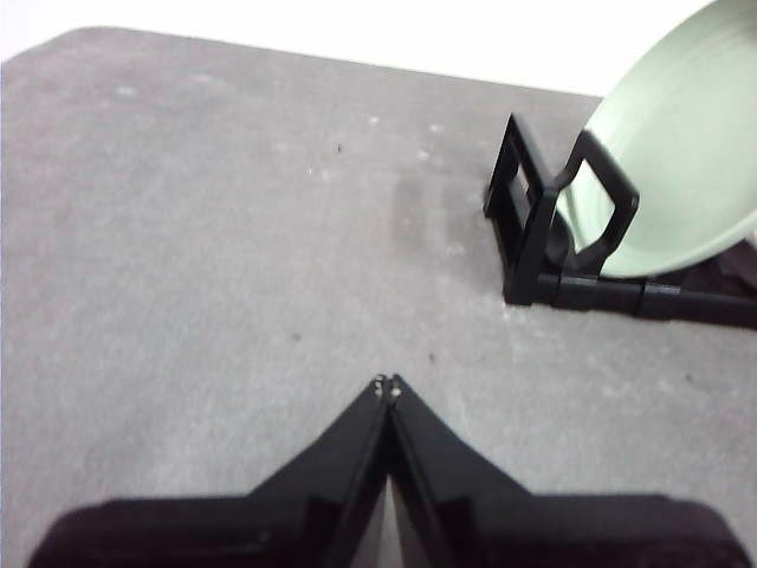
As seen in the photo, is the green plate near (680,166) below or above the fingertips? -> Above.
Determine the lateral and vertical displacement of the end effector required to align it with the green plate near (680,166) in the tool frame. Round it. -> 19 cm right; 2 cm up.
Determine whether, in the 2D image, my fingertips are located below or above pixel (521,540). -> Above.
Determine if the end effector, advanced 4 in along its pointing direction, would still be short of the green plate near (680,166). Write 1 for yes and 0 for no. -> 1
